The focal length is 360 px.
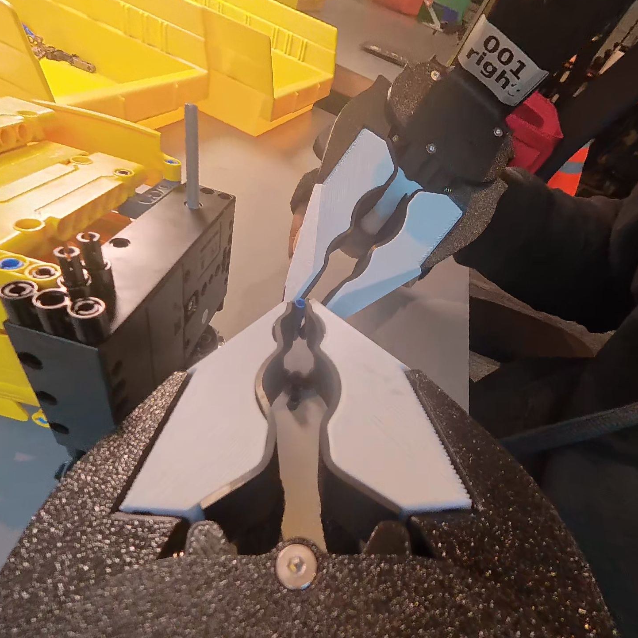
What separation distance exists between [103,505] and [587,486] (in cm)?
20.8

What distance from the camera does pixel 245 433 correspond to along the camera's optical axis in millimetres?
76

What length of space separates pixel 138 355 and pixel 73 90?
0.43 meters

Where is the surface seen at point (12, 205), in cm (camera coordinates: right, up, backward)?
(-9.0, 3.3, -10.4)

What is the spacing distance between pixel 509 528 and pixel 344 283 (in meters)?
0.12

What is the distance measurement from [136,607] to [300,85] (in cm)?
54.1

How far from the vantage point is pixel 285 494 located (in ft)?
0.56

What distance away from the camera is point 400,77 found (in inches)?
7.45

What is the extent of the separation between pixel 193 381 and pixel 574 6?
0.613ft

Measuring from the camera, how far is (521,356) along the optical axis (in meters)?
0.41

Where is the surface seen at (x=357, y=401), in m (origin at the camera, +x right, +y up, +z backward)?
(0.009, -0.021, -0.087)

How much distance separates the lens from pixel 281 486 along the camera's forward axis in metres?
0.17

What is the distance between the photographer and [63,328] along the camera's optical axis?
0.270 ft

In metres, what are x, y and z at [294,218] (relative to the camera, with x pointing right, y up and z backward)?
(-0.015, 0.058, -0.213)

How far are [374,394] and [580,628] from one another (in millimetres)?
52

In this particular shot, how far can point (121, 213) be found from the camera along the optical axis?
0.453 ft

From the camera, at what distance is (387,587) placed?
4.8cm

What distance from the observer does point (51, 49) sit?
1.378 ft
